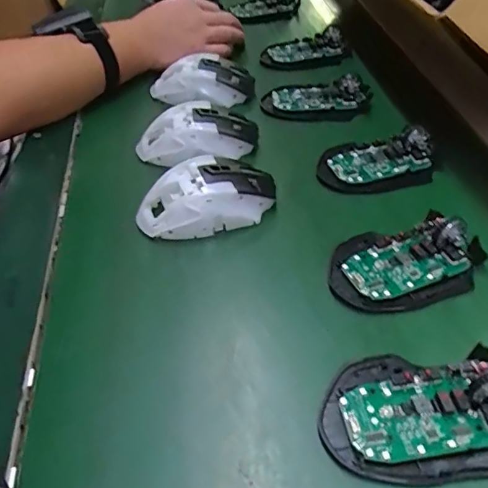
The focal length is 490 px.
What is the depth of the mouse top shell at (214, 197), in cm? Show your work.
Edges: (136, 214), (274, 179)
Physical size ≈ 11.3 cm
Size in pixels = √((274 - 136)² + (214 - 179)²) = 142 px
Distance = focal length · physical size / size in pixels = 490 · 11.3 / 142 = 39.0 cm
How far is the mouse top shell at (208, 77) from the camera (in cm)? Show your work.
Edges: (149, 88), (254, 93)
Physical size ≈ 11.2 cm
Size in pixels = √((254 - 149)² + (93 - 88)²) = 105 px
Distance = focal length · physical size / size in pixels = 490 · 11.2 / 105 = 52.3 cm
